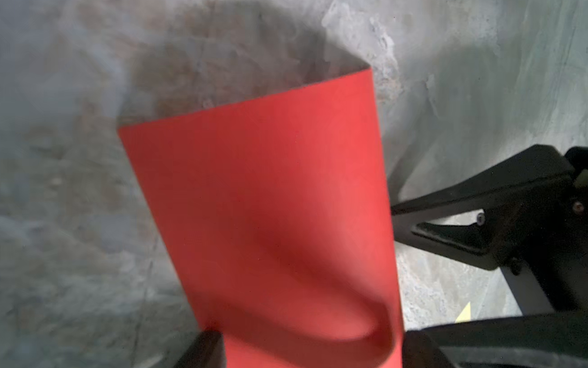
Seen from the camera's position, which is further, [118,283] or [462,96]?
[462,96]

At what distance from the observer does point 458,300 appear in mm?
217

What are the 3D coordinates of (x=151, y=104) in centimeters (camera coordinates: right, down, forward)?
(-3.7, -1.9, 8.1)

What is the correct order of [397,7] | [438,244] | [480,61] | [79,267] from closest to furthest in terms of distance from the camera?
1. [79,267]
2. [397,7]
3. [438,244]
4. [480,61]

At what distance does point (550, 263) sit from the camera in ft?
0.489

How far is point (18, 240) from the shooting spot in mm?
71

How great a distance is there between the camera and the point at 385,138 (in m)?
0.138

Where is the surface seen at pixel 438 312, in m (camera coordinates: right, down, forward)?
(0.098, 0.081, 0.200)

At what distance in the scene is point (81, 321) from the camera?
0.263 feet

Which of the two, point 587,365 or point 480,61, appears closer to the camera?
point 587,365

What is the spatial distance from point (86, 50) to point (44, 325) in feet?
0.200

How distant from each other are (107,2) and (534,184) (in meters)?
0.172

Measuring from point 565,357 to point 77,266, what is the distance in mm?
143

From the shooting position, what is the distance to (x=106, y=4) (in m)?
0.072

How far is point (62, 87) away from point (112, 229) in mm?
33

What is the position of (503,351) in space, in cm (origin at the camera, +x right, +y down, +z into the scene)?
(7.1, 5.3, 10.0)

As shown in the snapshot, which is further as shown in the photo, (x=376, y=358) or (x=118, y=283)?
(x=376, y=358)

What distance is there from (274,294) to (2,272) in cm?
6.3

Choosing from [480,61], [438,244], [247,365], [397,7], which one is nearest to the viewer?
[247,365]

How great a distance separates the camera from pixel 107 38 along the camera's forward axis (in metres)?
0.073

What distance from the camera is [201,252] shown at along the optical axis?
0.088m

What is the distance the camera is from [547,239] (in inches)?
5.93

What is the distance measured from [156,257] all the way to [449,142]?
16.2 cm
